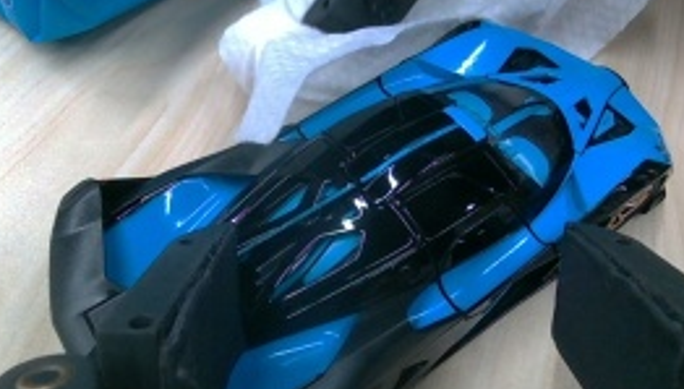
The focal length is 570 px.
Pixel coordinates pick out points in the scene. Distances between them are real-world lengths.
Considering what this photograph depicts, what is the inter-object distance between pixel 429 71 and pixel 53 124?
112 mm

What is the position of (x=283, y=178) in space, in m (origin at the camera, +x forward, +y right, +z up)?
(0.121, -0.012, 0.003)

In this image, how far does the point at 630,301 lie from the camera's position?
75 mm

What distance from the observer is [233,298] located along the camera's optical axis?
8.7cm

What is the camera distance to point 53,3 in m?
0.168

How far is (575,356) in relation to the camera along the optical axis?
0.299 feet

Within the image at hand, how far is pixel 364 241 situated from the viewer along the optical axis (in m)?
0.111

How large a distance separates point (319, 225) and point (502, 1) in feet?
0.342

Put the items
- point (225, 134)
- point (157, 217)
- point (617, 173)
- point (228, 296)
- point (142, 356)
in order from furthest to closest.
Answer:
point (225, 134) > point (617, 173) > point (157, 217) > point (228, 296) > point (142, 356)

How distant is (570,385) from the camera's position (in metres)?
0.125

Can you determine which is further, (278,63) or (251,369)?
(278,63)

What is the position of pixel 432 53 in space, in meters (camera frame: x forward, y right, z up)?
(0.153, 0.024, 0.037)

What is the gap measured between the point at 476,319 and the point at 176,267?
6.8 cm

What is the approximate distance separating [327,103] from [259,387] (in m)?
0.087

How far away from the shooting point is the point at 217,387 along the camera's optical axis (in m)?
0.078

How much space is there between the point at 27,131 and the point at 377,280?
122 mm

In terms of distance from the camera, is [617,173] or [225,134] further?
[225,134]

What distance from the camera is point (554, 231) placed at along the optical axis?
0.398 feet

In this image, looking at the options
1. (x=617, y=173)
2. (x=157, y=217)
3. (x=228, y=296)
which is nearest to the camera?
(x=228, y=296)

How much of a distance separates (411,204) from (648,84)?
112mm

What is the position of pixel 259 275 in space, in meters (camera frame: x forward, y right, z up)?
(0.108, -0.016, -0.016)

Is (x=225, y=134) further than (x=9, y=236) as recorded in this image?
Yes

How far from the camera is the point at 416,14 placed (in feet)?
0.555
